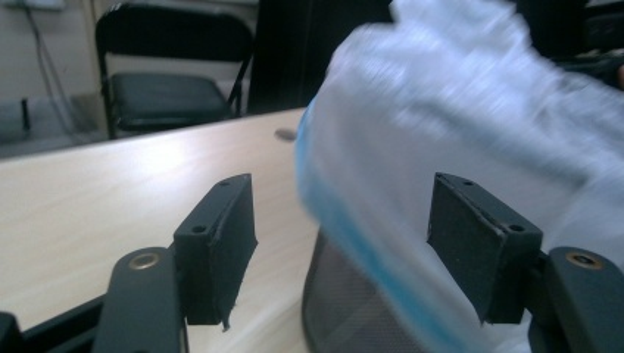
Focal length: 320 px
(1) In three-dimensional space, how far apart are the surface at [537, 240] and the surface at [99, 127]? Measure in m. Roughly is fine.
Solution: 1.87
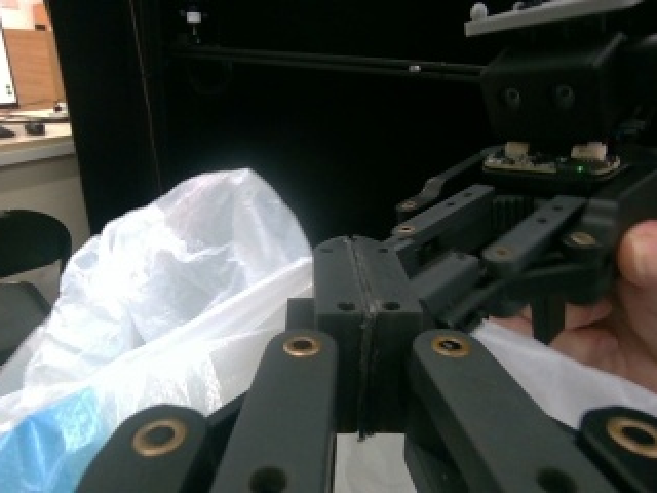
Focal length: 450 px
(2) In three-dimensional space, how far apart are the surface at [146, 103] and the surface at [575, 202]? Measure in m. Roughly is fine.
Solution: 1.61
